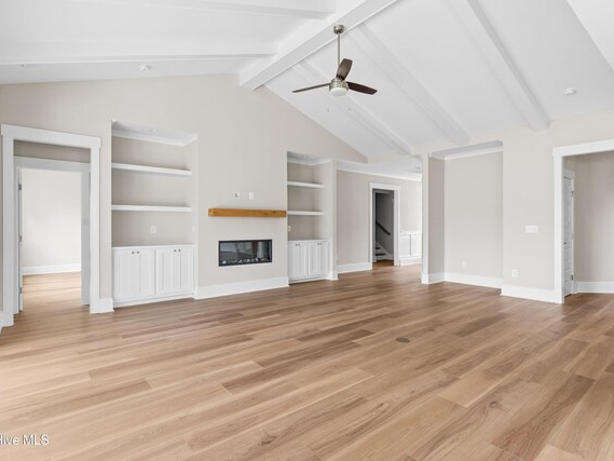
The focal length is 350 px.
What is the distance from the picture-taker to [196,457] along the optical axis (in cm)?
177

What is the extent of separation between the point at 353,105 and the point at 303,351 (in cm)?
457

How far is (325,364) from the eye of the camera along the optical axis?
2969 mm

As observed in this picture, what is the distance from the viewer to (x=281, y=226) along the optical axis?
21.6 ft

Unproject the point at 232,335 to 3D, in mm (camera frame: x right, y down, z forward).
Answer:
(-792, 1111, 3730)

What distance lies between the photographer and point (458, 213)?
24.0ft

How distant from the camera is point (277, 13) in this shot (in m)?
3.78

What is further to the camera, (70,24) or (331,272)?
(331,272)

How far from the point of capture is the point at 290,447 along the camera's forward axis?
187 cm

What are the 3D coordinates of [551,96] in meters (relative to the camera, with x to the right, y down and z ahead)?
(3.35, -1.83, 4.96)

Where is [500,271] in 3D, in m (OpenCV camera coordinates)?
(3.58, 0.76, 6.69)

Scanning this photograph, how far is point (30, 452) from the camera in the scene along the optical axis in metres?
1.78

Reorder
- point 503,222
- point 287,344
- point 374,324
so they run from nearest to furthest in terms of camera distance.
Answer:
point 287,344 < point 374,324 < point 503,222

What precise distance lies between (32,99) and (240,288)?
3.84 meters

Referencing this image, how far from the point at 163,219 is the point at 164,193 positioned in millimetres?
429

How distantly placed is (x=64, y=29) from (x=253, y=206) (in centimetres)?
347

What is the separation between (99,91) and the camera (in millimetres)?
4662

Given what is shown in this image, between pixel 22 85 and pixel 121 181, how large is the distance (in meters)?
1.67

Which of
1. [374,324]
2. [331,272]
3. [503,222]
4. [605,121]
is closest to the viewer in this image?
[374,324]

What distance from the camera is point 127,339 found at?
3584mm

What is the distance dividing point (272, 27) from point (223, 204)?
270 centimetres

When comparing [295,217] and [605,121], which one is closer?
[605,121]

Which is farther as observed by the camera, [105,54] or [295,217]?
[295,217]
